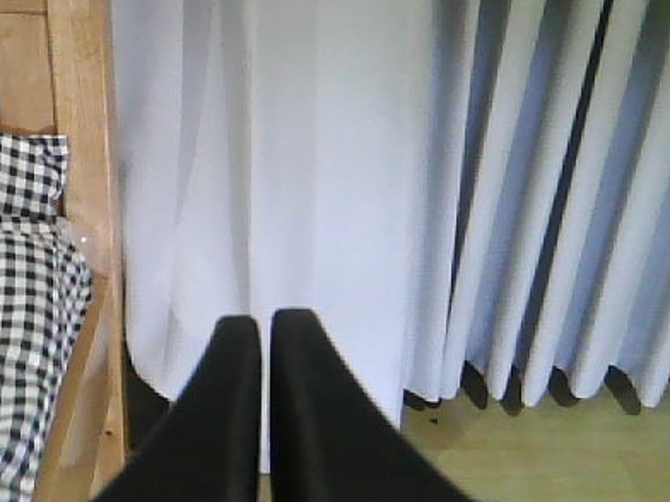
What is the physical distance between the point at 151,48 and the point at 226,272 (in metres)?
0.314

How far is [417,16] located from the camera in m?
1.042

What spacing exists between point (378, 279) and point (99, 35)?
50.9 centimetres

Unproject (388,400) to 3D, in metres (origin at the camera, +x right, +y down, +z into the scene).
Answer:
(0.076, 0.215, 1.272)

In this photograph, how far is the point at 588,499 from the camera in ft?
4.583

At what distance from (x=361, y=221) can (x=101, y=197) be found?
0.350 meters

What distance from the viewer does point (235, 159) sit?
1.081 metres

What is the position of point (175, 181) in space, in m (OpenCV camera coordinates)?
(-0.214, -0.092, 1.120)

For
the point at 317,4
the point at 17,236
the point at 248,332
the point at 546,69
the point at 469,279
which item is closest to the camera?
the point at 248,332

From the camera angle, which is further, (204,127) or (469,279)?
(469,279)

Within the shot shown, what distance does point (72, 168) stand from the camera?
3.245 feet

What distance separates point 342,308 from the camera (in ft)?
3.936

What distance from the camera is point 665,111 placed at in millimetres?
1260

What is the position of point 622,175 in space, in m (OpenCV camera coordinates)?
(0.438, -0.119, 1.339)

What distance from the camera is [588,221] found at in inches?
52.18

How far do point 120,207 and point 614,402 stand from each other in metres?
0.969

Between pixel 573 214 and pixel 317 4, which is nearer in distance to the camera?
pixel 317 4

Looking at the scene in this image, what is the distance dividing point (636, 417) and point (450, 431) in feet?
1.097

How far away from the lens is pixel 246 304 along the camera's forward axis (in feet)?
3.783

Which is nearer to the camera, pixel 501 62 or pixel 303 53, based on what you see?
pixel 303 53

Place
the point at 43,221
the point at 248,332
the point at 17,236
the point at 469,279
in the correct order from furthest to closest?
the point at 469,279 → the point at 43,221 → the point at 17,236 → the point at 248,332

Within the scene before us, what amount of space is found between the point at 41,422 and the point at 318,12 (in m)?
0.584

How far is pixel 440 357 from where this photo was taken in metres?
1.438
